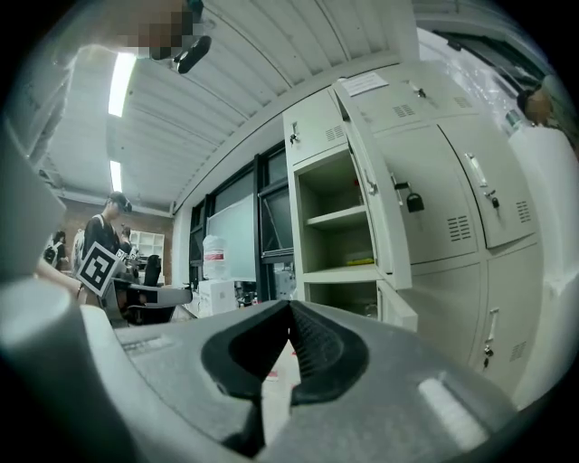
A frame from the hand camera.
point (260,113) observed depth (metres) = 1.49
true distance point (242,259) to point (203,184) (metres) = 1.85
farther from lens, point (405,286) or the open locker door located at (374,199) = open locker door located at (374,199)
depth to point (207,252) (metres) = 1.29
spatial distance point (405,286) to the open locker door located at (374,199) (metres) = 0.18
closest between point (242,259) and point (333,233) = point (333,233)
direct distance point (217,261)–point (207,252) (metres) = 0.14
